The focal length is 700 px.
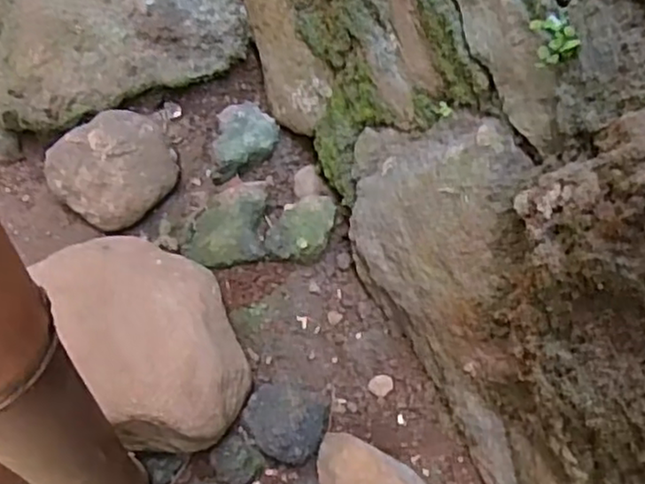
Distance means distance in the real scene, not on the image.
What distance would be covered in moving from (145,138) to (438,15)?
1.150ft

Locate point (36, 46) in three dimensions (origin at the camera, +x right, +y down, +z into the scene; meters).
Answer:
(-0.340, -0.233, 0.810)

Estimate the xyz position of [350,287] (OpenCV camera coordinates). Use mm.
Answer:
(28, 47, 712)

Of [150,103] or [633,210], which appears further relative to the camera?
[150,103]

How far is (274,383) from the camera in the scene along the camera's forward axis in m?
0.647

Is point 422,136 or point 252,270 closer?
point 422,136

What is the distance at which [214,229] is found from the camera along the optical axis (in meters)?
0.740

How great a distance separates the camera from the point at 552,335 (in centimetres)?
42.3

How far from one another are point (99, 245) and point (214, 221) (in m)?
0.126

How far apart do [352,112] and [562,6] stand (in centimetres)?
28.2

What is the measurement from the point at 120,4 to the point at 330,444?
1.908 ft

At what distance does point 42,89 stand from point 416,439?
1.850 feet

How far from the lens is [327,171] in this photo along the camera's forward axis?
2.438 ft

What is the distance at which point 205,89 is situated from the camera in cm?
86.7

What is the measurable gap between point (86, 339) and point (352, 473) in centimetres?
25.4

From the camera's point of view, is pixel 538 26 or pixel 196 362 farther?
pixel 196 362

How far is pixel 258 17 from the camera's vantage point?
0.807m

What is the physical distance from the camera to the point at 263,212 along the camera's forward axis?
74.3cm

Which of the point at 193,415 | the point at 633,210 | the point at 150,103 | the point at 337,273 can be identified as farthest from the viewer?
the point at 150,103

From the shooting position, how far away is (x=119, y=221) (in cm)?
74.8

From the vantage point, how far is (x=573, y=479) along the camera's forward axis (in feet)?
1.495

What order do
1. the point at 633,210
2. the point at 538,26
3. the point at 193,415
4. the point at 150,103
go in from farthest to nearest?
1. the point at 150,103
2. the point at 193,415
3. the point at 538,26
4. the point at 633,210

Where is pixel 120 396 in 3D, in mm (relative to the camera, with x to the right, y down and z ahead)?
(-166, 128, 565)
